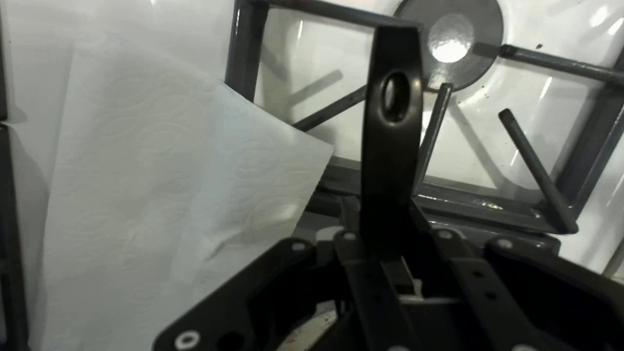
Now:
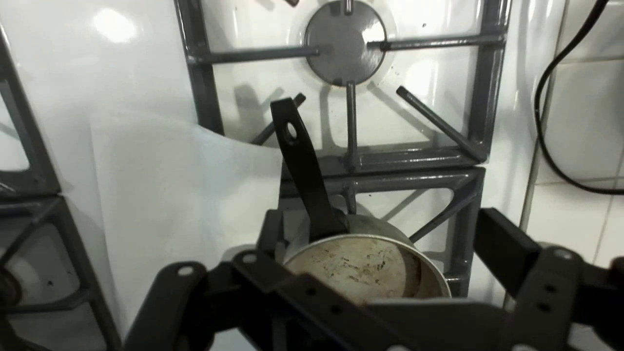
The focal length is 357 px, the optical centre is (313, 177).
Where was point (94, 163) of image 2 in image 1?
[67, 94]
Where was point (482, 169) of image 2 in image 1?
[557, 242]
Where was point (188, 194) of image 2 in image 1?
[181, 171]
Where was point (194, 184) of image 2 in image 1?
[193, 160]
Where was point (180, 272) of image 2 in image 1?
on the gripper
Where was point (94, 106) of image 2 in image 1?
[90, 16]
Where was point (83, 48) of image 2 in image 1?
out of view
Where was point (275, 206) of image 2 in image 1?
[295, 219]
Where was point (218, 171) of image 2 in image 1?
[234, 150]
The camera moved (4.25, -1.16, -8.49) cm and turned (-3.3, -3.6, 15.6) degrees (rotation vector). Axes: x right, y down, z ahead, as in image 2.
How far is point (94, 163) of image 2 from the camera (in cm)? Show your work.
Match in image 1: (67, 94)
Lens distortion: small
With the camera's turn undone = (67, 94) rotated by (3.3, 3.6, -15.6) degrees = (81, 141)
Parallax in y = 141 - 163 = -22 px
Pixels from centre = 141 - 177 = -36 px
Depth = (focal length * move down - pixels from centre * move ahead) / parallax = (357 * (-1.16) - (-36) * (-8.49)) / (-22) = (-414.12 - 305.64) / (-22) = -719.76 / (-22) = 32.7 cm
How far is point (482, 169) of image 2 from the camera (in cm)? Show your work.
Match in image 1: (557, 242)
Lens distortion: small
With the camera's turn undone = (557, 242) rotated by (3.3, 3.6, -15.6) degrees = (597, 150)
Parallax in x = 597 - 482 = 115 px
Pixels from centre = 597 - 313 = 284 px
Depth = (focal length * move right - pixels from centre * move ahead) / parallax = (357 * 4.25 - 284 * (-8.49)) / 115 = (1517.25 - (-2411.16)) / 115 = 3928.41 / 115 = 34.2 cm
